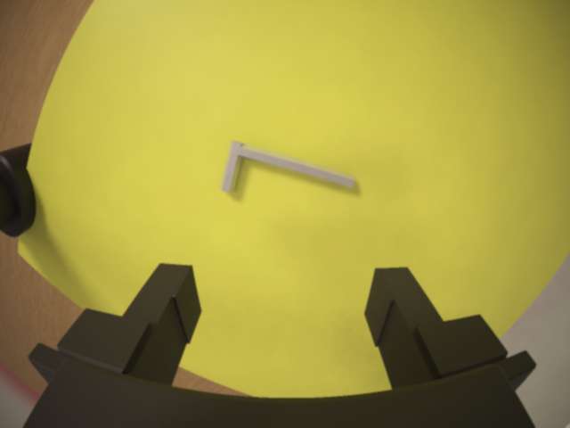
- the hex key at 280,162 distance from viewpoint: 16.3 cm
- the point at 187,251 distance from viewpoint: 19.4 cm
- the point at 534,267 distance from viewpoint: 23.1 cm
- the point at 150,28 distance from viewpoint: 13.0 cm
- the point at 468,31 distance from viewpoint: 13.4 cm
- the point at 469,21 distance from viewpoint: 13.0 cm
